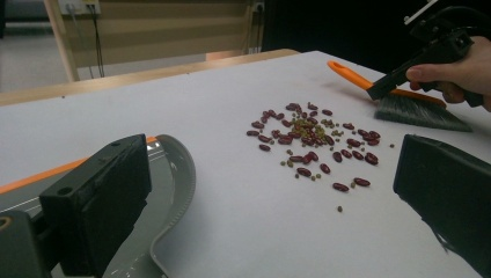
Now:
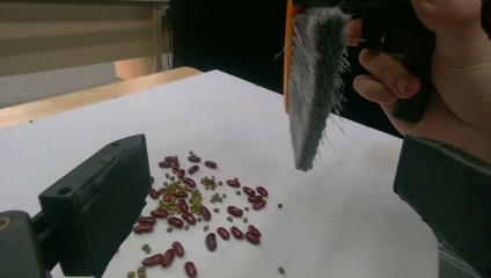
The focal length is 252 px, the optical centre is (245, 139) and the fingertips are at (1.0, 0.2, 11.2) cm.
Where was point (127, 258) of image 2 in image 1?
[278, 155]
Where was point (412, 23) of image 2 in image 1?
out of view
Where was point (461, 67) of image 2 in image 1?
out of view
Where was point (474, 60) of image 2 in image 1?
out of view
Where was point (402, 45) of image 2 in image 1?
out of view
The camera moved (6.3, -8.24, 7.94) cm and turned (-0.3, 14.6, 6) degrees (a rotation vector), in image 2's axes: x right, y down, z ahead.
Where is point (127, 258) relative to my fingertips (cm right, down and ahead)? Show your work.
Match in image 1: (278, 155)
Lens distortion: small
Without the rotation = (278, 155) rotated by (0.3, -14.6, -6) degrees = (215, 153)
Shift in y = 153 - 258 = -105 px
Pixels from centre = 153 - 139 = 14 px
Depth = (focal length · move down - pixels from centre · move ahead) / shift = (252 · (-8.24) - 14 · 7.94) / (-105) = (-2076.48 - 111.16) / (-105) = -2187.64 / (-105) = 20.8 cm
Right of the camera = (x - centre x) · depth / focal length = (127 - 245) · 20.8 / 252 = -9.7 cm
Down from the camera = (y - centre y) · depth / focal length = (258 - 139) · 20.8 / 252 = 9.8 cm
Offset = (right, down, depth) - fingertips = (-9.7, 9.8, 20.8) - (1.0, 0.2, 11.2) = (-10.7, 9.6, 9.6) cm
Between the fingers? no
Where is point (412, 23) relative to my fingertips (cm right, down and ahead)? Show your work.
Match in image 1: out of view, so can't triangulate
Depth by eye ≈ 16.6 cm
Right of the camera = (x - centre x) · depth / focal length = (412 - 245) · 16.6 / 252 = 11.0 cm
Down from the camera = (y - centre y) · depth / focal length = (23 - 139) · 16.6 / 252 = -7.6 cm
Offset = (right, down, depth) - fingertips = (11.0, -7.6, 16.6) - (1.0, 0.2, 11.2) = (10.0, -7.8, 5.4) cm
Between the fingers? no
